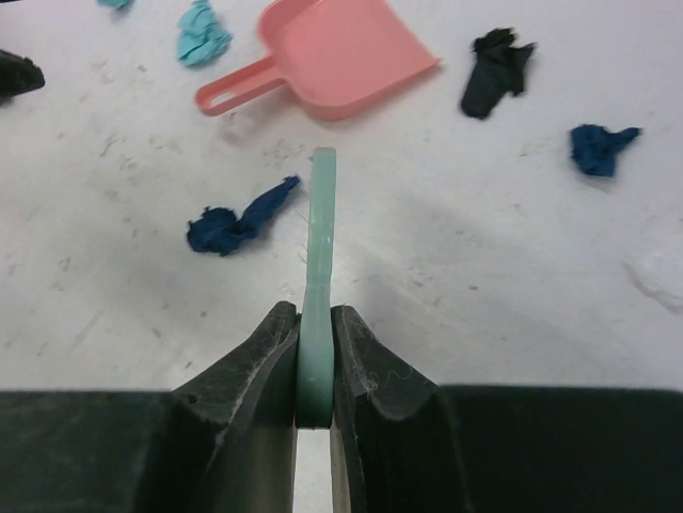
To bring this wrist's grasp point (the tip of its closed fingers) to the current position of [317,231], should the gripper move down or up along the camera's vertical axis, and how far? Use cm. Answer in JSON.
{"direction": "up", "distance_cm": 2.6}

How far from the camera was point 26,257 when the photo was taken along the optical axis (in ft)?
1.420

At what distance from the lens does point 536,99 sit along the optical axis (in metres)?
0.389

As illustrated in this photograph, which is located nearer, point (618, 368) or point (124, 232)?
point (618, 368)

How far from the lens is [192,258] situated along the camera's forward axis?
0.403 metres

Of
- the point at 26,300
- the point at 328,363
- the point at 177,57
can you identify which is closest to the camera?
the point at 328,363

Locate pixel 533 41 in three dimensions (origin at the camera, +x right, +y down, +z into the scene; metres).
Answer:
(0.166, -0.186, 0.404)

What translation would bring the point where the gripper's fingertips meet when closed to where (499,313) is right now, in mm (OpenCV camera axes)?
(126, 24, 199)

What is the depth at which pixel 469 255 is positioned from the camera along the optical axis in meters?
0.363

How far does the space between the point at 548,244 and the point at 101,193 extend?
40.0cm

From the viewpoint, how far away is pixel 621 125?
0.371 m

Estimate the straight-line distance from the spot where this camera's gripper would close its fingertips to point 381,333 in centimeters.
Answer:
21.7

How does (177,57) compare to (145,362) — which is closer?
(145,362)

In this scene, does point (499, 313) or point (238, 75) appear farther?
point (238, 75)

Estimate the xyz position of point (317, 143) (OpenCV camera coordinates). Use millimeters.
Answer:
(-22, -100, 412)

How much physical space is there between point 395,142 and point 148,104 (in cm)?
25.3

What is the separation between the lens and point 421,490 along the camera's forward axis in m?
0.039

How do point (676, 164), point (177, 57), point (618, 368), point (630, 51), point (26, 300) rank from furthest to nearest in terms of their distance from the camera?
point (177, 57), point (26, 300), point (630, 51), point (676, 164), point (618, 368)

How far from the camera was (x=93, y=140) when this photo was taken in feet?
1.499

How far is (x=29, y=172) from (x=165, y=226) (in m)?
0.177

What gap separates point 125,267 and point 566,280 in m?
0.367

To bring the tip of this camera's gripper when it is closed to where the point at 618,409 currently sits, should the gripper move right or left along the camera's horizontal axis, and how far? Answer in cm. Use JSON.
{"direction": "right", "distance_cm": 2.8}

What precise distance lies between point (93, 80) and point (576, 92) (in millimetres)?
469

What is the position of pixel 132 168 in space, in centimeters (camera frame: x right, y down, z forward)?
(-20.2, -8.5, 43.9)

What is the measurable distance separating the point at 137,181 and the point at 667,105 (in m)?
0.458

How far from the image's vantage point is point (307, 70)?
0.433 m

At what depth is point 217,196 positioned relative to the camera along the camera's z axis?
41.5 centimetres
